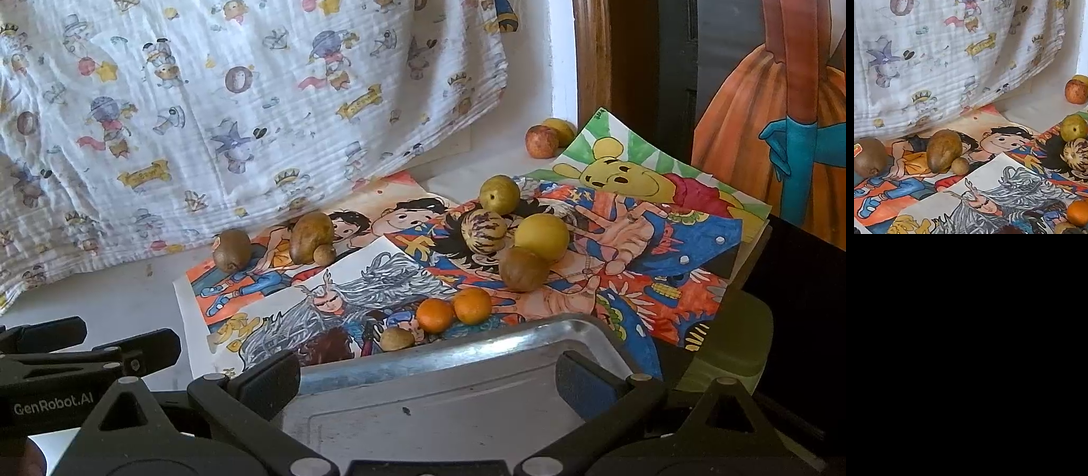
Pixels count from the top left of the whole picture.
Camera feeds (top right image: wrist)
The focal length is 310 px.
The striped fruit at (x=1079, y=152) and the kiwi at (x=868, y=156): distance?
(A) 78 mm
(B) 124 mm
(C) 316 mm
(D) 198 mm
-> (C)
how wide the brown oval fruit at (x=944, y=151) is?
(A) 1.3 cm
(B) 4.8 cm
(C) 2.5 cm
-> (B)
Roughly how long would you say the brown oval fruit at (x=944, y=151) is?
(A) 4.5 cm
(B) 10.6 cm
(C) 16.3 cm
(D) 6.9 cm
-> (D)
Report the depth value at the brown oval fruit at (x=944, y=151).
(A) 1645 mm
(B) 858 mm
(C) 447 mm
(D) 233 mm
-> (C)
